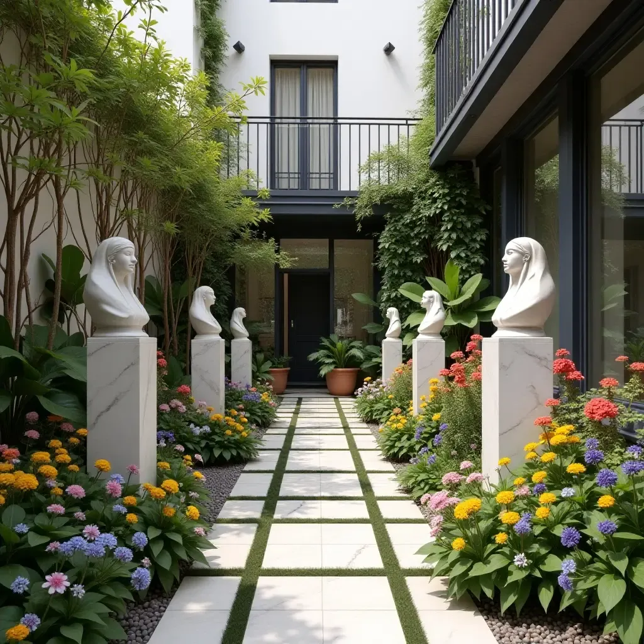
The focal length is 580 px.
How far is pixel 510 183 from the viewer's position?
6.40 meters

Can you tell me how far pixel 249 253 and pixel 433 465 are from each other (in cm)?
519

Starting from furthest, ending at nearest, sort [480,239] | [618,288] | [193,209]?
[480,239] → [193,209] → [618,288]

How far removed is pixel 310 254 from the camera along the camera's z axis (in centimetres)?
1091

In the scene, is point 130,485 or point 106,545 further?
point 130,485

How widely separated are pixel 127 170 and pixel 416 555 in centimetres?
386

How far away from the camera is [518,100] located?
18.4 ft

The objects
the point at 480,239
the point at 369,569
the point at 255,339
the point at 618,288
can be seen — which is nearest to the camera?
the point at 369,569

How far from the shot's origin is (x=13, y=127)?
163 inches

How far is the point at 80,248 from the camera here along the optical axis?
4.99 metres

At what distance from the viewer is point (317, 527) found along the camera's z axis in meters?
3.39

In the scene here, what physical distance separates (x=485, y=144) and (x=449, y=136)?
57 centimetres

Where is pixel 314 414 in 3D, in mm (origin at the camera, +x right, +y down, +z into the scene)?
(-100, 1272, 7984)

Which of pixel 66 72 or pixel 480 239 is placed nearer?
pixel 66 72

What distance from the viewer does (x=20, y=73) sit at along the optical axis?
3.08 metres

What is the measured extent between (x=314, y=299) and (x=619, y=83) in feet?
24.9

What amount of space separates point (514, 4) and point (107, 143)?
139 inches

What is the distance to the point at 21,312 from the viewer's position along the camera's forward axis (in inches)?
175

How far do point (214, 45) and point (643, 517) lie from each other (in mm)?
9804

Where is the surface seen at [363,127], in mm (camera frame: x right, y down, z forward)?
(726, -3420, 10195)

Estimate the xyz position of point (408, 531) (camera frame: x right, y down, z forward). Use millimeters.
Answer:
(495, 1201, 3312)

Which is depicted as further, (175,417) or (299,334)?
(299,334)

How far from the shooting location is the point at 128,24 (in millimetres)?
7508
